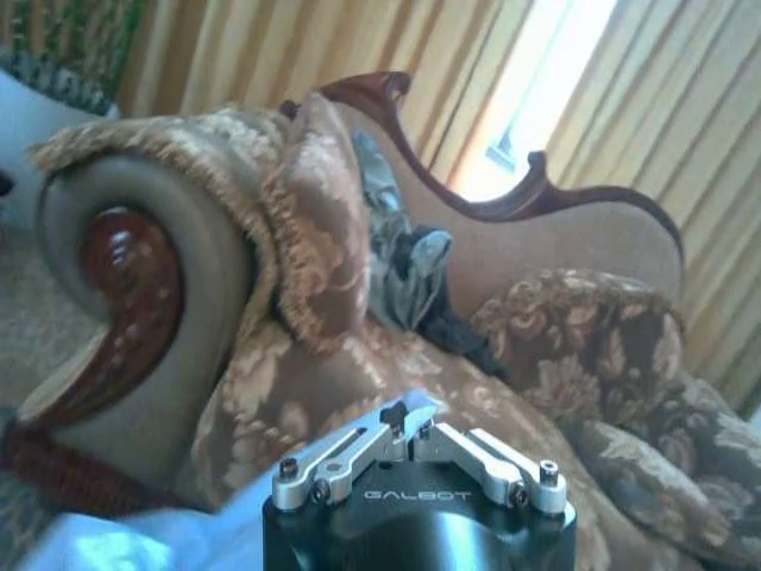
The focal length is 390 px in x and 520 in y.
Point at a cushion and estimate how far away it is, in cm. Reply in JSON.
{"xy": [313, 196], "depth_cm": 70.5}
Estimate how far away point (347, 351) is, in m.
0.78
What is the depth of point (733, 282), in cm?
235.1
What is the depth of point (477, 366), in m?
1.20
